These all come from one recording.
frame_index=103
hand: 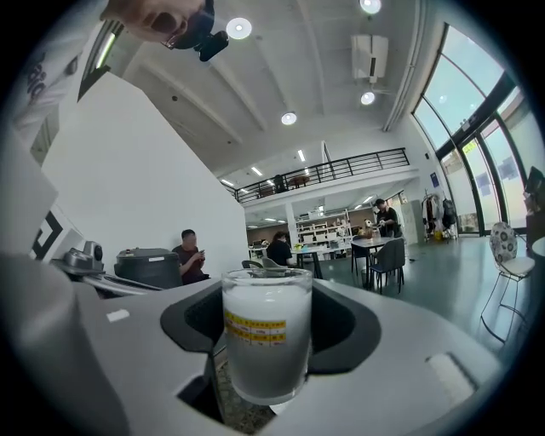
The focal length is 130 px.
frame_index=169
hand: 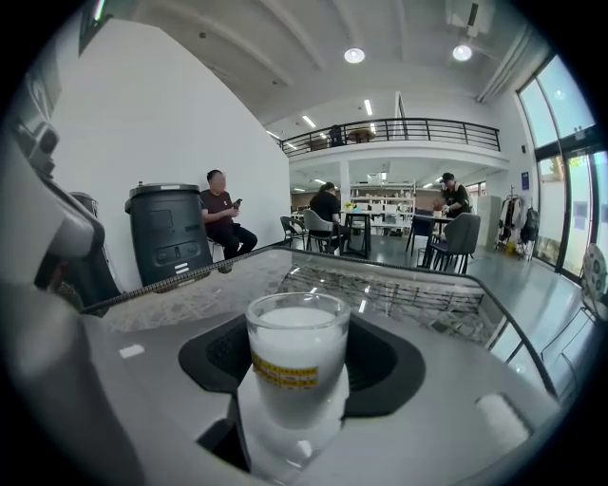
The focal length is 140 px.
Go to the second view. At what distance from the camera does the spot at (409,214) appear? 3.23 meters
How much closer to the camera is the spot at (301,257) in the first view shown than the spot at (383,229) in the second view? 1.41 meters
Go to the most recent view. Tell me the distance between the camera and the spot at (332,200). 1.66 meters
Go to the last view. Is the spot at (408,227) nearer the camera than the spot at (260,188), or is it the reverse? the spot at (260,188)
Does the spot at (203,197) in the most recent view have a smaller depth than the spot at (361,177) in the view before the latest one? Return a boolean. true
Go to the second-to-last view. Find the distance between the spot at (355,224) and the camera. 6.90 meters
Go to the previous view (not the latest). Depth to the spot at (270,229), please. 8.58 meters
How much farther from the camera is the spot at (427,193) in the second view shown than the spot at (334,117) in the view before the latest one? 1.26 meters
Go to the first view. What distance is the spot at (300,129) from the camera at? 4.68 meters
